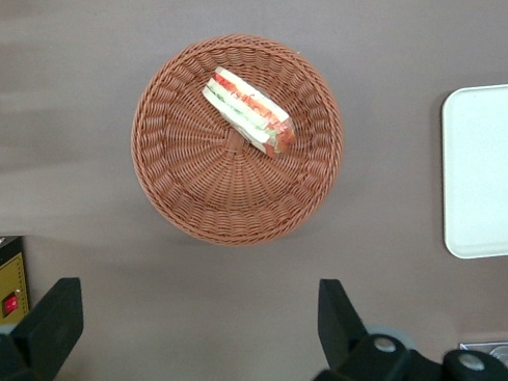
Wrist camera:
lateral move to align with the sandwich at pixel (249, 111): Right 3.4 centimeters
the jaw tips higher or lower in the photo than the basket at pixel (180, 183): Lower
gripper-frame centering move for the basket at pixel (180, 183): Left 6.5 centimeters / down 6.2 centimeters
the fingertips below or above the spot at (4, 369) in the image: Above
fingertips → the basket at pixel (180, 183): 44.8 centimeters
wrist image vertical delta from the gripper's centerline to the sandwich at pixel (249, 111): Up 5.0 centimeters
